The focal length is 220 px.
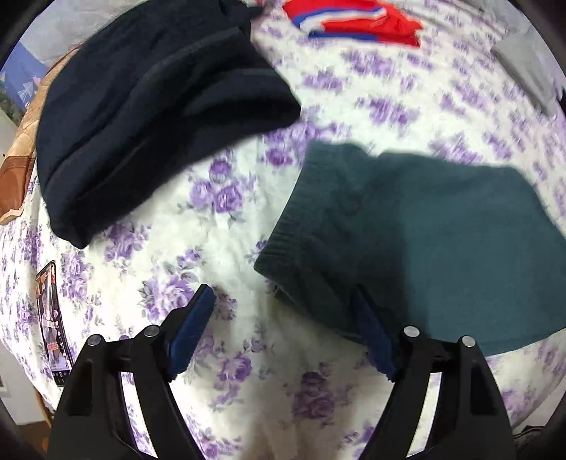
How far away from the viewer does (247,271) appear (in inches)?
5.27

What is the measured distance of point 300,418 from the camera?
0.111 m

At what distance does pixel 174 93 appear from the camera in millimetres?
104

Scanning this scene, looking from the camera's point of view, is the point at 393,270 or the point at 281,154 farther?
the point at 281,154

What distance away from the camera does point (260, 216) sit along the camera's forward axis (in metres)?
0.146

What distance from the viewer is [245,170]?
0.152 metres

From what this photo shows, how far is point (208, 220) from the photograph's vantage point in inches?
5.49

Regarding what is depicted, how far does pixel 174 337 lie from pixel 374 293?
103 millimetres

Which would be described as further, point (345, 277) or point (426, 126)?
point (426, 126)

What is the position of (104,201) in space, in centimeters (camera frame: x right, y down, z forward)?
(-13.9, -2.5, 13.0)

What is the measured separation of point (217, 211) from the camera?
0.464ft

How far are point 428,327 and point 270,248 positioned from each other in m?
0.116

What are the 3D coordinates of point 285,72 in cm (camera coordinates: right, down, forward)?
(0.5, -17.4, 19.0)

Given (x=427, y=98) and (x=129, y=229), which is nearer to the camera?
(x=129, y=229)

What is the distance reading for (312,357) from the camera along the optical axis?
0.405ft

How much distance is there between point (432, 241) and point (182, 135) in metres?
0.186

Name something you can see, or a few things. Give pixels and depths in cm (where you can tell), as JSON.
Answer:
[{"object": "phone", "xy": [51, 318]}, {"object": "navy garment", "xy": [153, 98], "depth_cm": 9.5}, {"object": "floral bedspread", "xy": [219, 248], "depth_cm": 13.4}]
